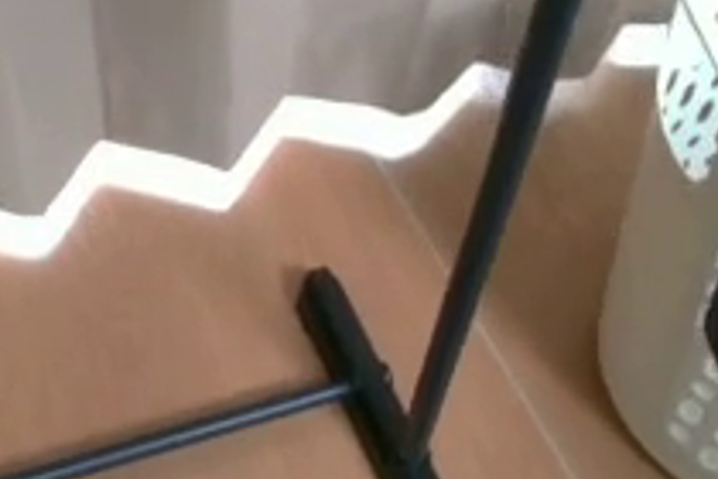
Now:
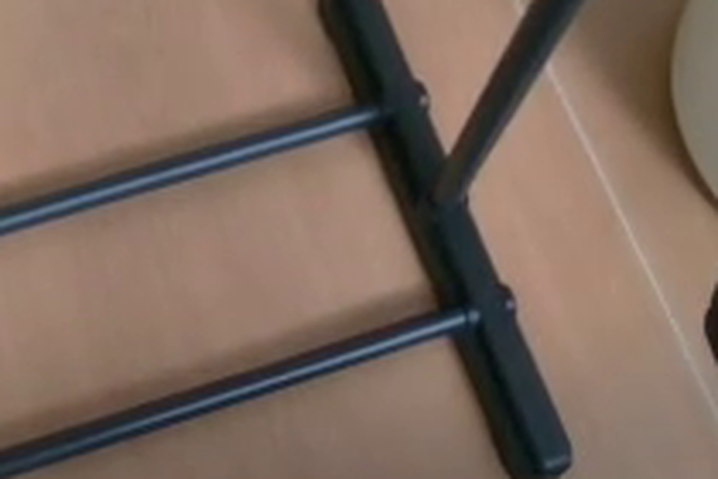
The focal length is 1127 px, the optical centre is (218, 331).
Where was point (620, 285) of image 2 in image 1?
out of view
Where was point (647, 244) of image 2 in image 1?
out of view
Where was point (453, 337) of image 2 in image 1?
out of view
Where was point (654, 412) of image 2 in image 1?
out of view
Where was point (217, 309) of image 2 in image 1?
out of view
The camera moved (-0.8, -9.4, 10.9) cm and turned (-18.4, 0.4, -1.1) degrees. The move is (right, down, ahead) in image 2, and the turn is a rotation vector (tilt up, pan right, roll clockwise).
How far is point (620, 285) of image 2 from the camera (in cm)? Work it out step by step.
Same point in image 1: out of view, so can't triangulate
Depth by eye ≈ 78.6 cm
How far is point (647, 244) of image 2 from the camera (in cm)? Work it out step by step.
Same point in image 1: out of view, so can't triangulate
Depth by eye ≈ 79.6 cm
